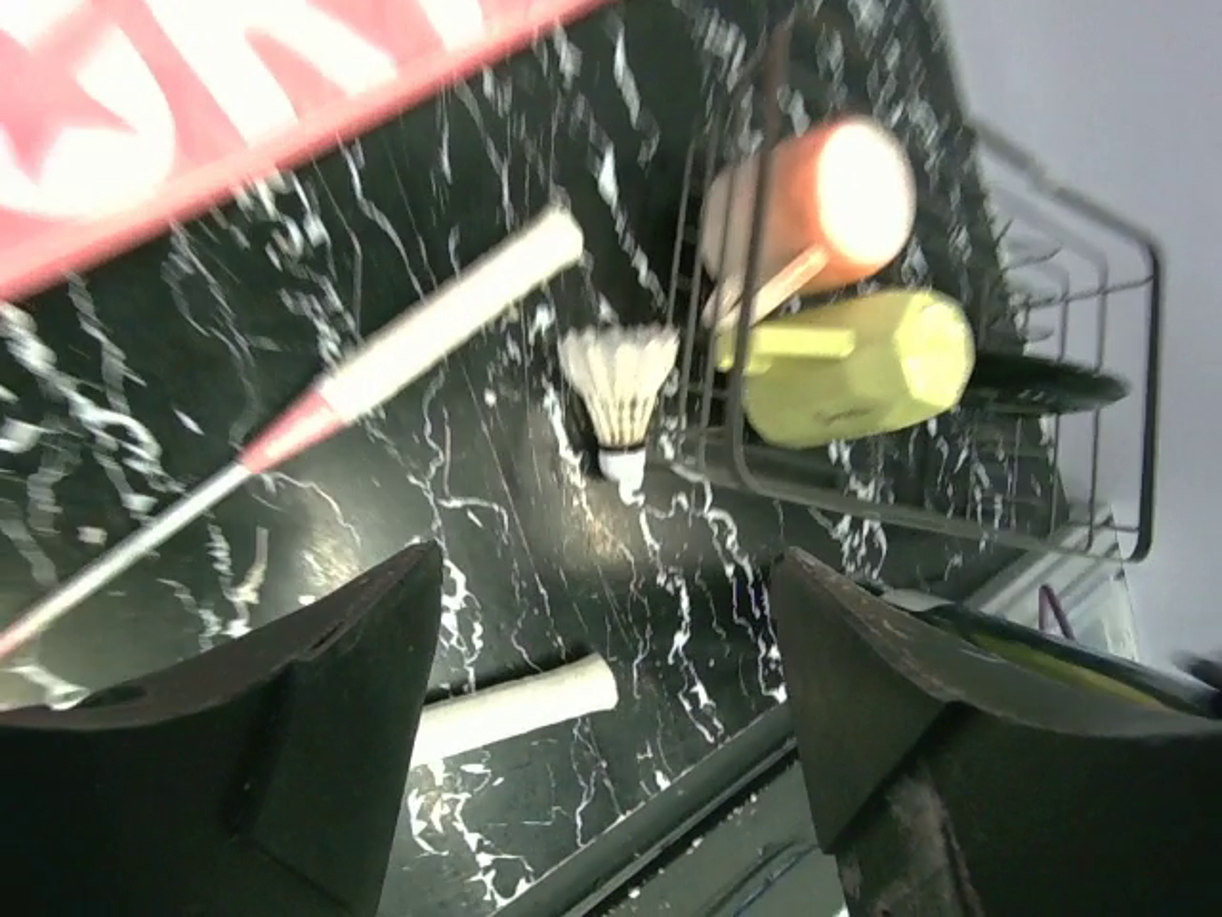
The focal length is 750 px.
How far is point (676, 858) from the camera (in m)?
0.453
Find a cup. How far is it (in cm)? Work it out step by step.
Pixel: (860, 354)
Edges: (841, 301), (871, 435)
Size in pixels = sqrt((871 - 841)**2 + (435 - 301)**2) = 137 px
Real size ~ 7.6 cm
Depth = focal length * real size / size in pixels = 750 * 7.6 / 137 = 41.6 cm
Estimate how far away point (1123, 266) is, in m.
0.642
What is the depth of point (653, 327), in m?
0.459
